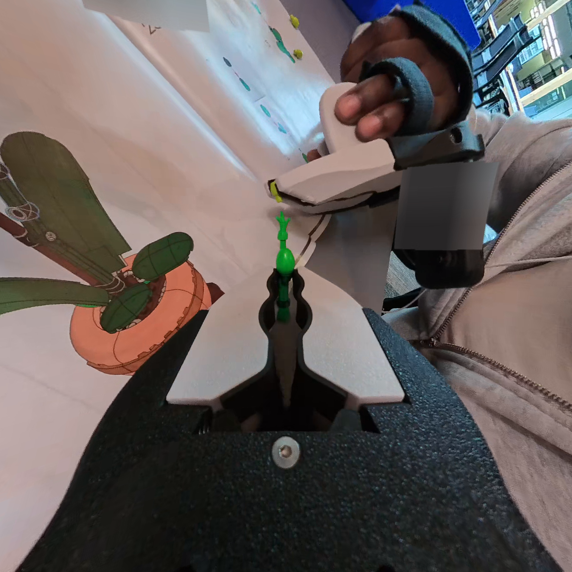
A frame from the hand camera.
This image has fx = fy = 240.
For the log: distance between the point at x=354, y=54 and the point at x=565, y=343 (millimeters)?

252 mm

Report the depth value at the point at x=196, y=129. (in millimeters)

136 mm

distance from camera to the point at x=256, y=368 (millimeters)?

71 mm

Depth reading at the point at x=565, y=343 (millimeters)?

181 mm

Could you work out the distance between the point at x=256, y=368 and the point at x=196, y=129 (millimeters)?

137 mm

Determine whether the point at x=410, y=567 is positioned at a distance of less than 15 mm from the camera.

nope

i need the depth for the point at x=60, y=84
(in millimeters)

99 mm

